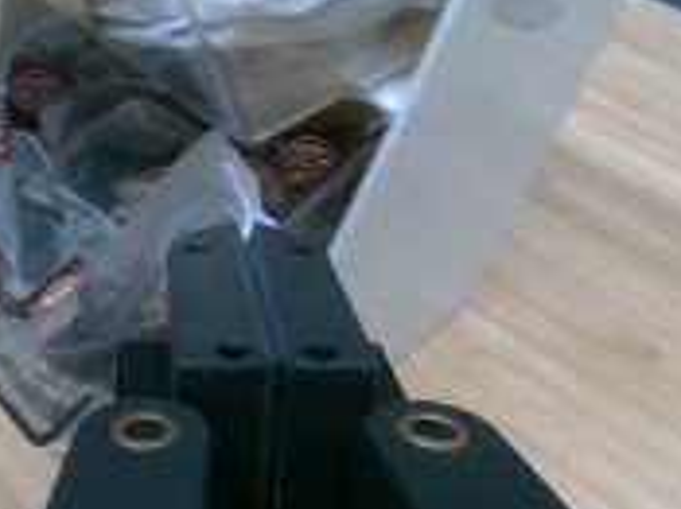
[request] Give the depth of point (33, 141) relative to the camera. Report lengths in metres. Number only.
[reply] 0.223
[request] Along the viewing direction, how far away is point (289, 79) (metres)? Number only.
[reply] 0.156
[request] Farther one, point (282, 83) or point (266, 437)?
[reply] point (282, 83)
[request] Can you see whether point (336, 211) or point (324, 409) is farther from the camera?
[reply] point (336, 211)
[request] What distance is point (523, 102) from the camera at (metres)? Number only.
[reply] 0.227
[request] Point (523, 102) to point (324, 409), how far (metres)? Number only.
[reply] 0.160
